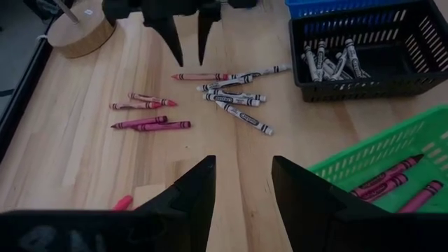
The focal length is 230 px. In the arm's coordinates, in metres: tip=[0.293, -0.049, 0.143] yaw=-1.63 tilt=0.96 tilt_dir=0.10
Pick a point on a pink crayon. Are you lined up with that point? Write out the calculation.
Pink crayon: pixel (432, 187)
Spot straight below the gripper: (268, 226)
Gap right in the image ≈ 0.152 m
Gap up in the image ≈ 0.024 m
Image right, in the arm's axes = (cos(yaw), sin(yaw)) = (cos(-1.63), sin(-1.63)) = (-0.059, -0.998)
Image up, in the arm's axes = (-sin(yaw), cos(yaw)) = (0.998, -0.059)
Move = gap right * image right + gap up * image up = 0.152 * (-0.059, -0.998) + 0.024 * (0.998, -0.059) = (0.015, -0.153) m
Target = tip + move = (0.293, -0.049) + (0.015, -0.153) = (0.308, -0.202) m
Length of the move = sqrt(0.015^2 + (-0.153)^2) = 0.154 m
Lined up (within 0.02 m)? 0.154 >= 0.02, so no
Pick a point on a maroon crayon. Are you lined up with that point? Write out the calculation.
Maroon crayon: pixel (408, 163)
Spot straight below the gripper: (268, 226)
Gap right in the image ≈ 0.141 m
Gap up in the image ≈ 0.048 m
Image right, in the arm's axes = (cos(yaw), sin(yaw)) = (cos(-1.63), sin(-1.63)) = (-0.059, -0.998)
Image up, in the arm's axes = (-sin(yaw), cos(yaw)) = (0.998, -0.059)
Move = gap right * image right + gap up * image up = 0.141 * (-0.059, -0.998) + 0.048 * (0.998, -0.059) = (0.040, -0.144) m
Target = tip + move = (0.293, -0.049) + (0.040, -0.144) = (0.333, -0.193) m
Length of the move = sqrt(0.040^2 + (-0.144)^2) = 0.149 m
Lined up (within 0.02 m)? 0.149 >= 0.02, so no
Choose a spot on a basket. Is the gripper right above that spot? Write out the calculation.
Basket: pixel (397, 32)
Spot straight below the gripper: (268, 226)
Gap right in the image ≈ 0.185 m
Gap up in the image ≈ 0.212 m
Image right, in the arm's axes = (cos(yaw), sin(yaw)) = (cos(-1.63), sin(-1.63)) = (-0.059, -0.998)
Image up, in the arm's axes = (-sin(yaw), cos(yaw)) = (0.998, -0.059)
Move = gap right * image right + gap up * image up = 0.185 * (-0.059, -0.998) + 0.212 * (0.998, -0.059) = (0.201, -0.197) m
Target = tip + move = (0.293, -0.049) + (0.201, -0.197) = (0.494, -0.246) m
Length of the move = sqrt(0.201^2 + (-0.197)^2) = 0.281 m
Lined up (within 0.02 m)? 0.281 >= 0.02, so no
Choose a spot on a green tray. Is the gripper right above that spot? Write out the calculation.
Green tray: pixel (417, 136)
Spot straight below the gripper: (268, 226)
Gap right in the image ≈ 0.150 m
Gap up in the image ≈ 0.068 m
Image right, in the arm's axes = (cos(yaw), sin(yaw)) = (cos(-1.63), sin(-1.63)) = (-0.059, -0.998)
Image up, in the arm's axes = (-sin(yaw), cos(yaw)) = (0.998, -0.059)
Move = gap right * image right + gap up * image up = 0.150 * (-0.059, -0.998) + 0.068 * (0.998, -0.059) = (0.059, -0.154) m
Target = tip + move = (0.293, -0.049) + (0.059, -0.154) = (0.352, -0.203) m
Length of the move = sqrt(0.059^2 + (-0.154)^2) = 0.165 m
Lined up (within 0.02 m)? 0.165 >= 0.02, so no
